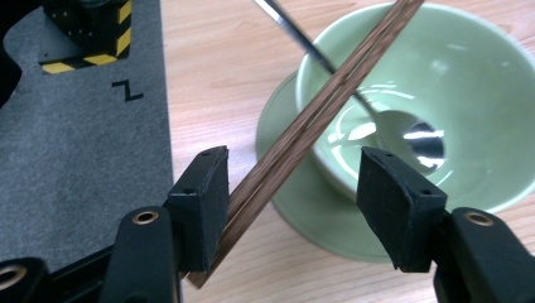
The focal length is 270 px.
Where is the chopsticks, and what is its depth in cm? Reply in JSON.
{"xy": [316, 119], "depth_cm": 12.5}
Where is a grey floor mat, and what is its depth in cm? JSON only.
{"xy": [81, 164], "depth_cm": 89.5}
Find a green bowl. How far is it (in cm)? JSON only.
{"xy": [442, 81], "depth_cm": 17.3}
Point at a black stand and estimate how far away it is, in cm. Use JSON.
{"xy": [88, 19], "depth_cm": 107.9}
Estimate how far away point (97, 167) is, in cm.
88.8
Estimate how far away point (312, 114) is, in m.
0.12
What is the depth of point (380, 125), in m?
0.17
